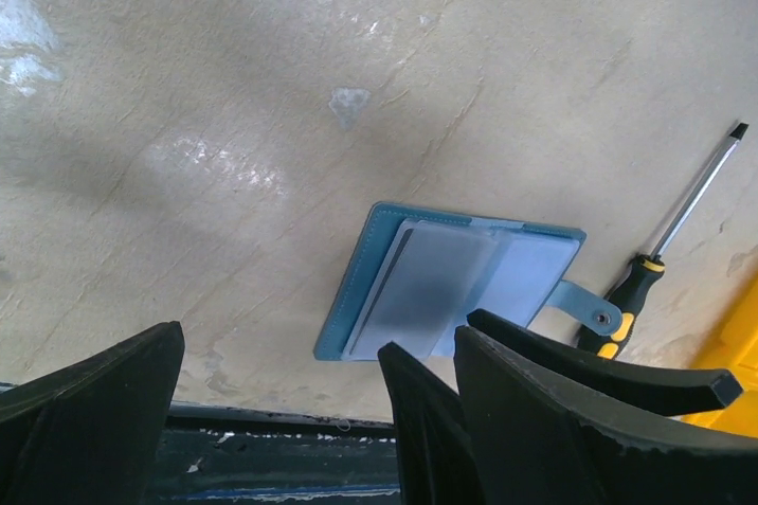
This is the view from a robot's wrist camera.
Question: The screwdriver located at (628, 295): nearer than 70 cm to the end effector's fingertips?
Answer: Yes

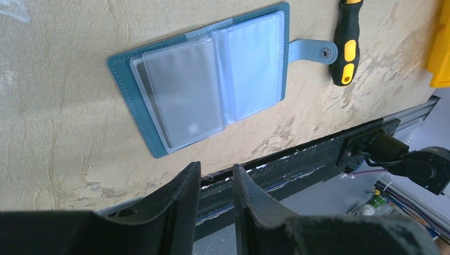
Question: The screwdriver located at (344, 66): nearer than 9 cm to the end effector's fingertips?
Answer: No

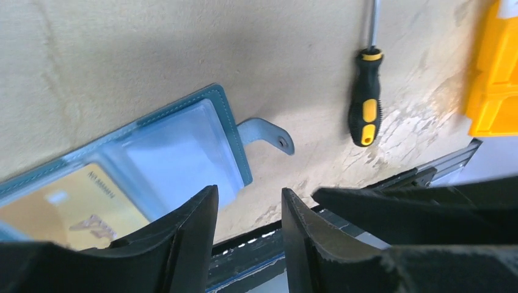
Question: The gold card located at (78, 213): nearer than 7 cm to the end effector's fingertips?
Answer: No

